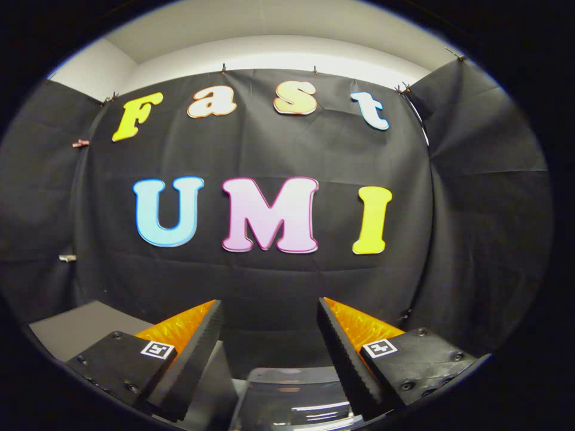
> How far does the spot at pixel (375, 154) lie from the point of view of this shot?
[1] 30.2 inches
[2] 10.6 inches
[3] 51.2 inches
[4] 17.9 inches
[1] 30.2 inches
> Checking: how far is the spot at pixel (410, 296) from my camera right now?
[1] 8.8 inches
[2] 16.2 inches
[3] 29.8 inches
[3] 29.8 inches
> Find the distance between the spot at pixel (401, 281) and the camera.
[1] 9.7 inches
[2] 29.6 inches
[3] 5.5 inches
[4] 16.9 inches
[2] 29.6 inches
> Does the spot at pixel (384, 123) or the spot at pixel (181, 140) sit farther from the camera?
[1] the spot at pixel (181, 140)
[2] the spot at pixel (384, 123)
[2] the spot at pixel (384, 123)
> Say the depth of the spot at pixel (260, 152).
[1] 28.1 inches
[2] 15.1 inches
[1] 28.1 inches
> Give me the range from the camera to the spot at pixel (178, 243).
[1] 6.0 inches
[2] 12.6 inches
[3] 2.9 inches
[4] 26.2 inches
[4] 26.2 inches
